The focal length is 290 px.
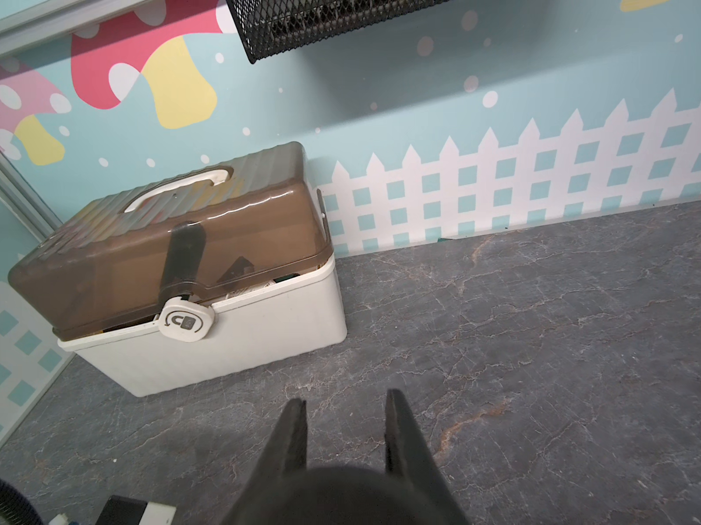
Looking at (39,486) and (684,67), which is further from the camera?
(684,67)

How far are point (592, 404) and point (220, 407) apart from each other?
1.360 ft

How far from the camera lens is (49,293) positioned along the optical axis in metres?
0.285

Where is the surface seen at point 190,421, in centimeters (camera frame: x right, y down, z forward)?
(-20.4, 18.8, 36.9)

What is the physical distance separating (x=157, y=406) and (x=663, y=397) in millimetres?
574

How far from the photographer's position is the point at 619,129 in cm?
46.5

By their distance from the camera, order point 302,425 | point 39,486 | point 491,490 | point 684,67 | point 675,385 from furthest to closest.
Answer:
point 684,67
point 39,486
point 675,385
point 491,490
point 302,425

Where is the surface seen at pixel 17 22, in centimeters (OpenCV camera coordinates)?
(-41.8, -28.0, 34.1)

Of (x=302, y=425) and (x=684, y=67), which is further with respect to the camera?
(x=684, y=67)

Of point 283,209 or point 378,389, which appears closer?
point 283,209

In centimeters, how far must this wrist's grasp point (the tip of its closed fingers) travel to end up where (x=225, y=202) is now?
24.4

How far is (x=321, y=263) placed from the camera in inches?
12.41

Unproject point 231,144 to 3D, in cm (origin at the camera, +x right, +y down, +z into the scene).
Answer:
(-19.9, -18.3, 47.3)

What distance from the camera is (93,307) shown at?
300 millimetres

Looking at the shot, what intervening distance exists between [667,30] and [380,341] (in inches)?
20.93

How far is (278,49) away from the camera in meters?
0.253

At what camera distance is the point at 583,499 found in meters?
0.254

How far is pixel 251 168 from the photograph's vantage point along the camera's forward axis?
0.342 m

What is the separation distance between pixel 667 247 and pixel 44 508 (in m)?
0.841

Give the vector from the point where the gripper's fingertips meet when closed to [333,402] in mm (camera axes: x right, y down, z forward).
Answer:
(-22, 106, 257)

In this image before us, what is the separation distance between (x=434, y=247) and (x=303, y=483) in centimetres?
49.6

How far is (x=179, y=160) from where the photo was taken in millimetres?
487

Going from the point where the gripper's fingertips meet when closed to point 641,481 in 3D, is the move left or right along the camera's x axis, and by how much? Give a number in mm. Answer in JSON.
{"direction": "right", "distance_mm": 237}

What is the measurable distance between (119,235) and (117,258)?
0.88 inches

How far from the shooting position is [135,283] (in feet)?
0.980

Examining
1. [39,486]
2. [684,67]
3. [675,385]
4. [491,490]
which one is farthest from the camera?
[684,67]

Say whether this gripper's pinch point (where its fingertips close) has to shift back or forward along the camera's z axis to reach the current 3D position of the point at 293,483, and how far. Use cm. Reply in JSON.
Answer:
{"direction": "back", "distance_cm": 3.5}
